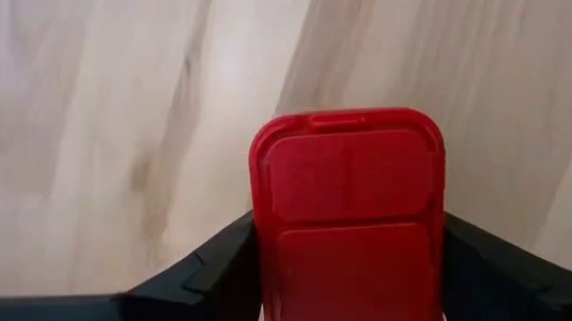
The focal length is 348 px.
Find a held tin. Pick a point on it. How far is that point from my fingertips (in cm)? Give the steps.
Where the fingertips would meet: at (340, 225), depth: about 11.0 cm
Held tin: at (349, 231), depth: about 8.4 cm
Ahead = object depth - fingertip depth = 8.4 - 11.0 = -2.6 cm
Right of the fingertips: about 0.0 cm
Down from the fingertips: about -0.3 cm
Distance = sqrt(ahead^2 + right^2 + down^2) = sqrt((-2.6)^2 + 0.0^2 + (-0.3)^2) = 2.6 cm
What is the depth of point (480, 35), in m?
0.155
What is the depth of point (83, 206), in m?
0.167
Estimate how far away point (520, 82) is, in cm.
15.9
